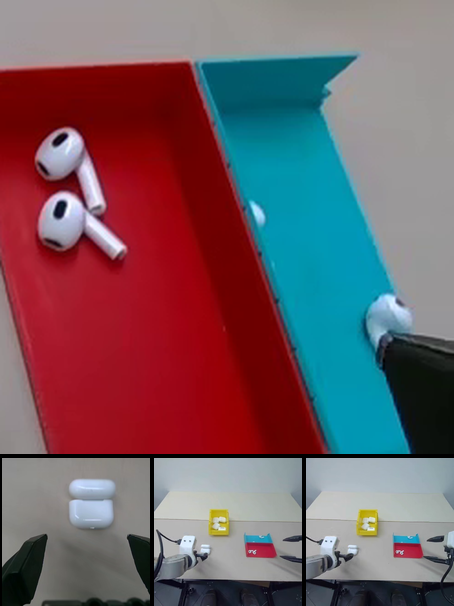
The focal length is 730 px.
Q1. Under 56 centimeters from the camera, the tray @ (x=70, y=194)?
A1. Yes

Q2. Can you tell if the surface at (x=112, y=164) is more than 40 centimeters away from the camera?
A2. No

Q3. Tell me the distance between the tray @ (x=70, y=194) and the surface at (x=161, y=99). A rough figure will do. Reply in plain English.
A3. Just about 5 centimeters.

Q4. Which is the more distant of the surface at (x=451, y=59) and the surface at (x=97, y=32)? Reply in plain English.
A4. The surface at (x=451, y=59), it's more distant.

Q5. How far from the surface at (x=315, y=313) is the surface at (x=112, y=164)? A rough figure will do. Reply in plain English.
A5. Around 9 centimeters, point to point.

